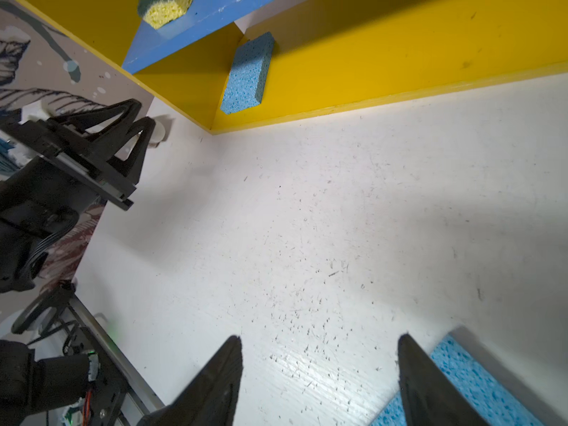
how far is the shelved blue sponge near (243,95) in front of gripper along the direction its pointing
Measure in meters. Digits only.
0.333
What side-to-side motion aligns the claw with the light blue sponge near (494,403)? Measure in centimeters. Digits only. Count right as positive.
10.8
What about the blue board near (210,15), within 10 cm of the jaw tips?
No
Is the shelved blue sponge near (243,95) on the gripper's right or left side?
left
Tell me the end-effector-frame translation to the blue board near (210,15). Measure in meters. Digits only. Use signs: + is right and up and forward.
-0.092, 0.135, 0.197
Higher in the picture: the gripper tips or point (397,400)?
The gripper tips
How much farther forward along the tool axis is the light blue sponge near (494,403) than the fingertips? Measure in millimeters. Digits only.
18
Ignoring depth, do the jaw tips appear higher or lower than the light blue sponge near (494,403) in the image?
Higher
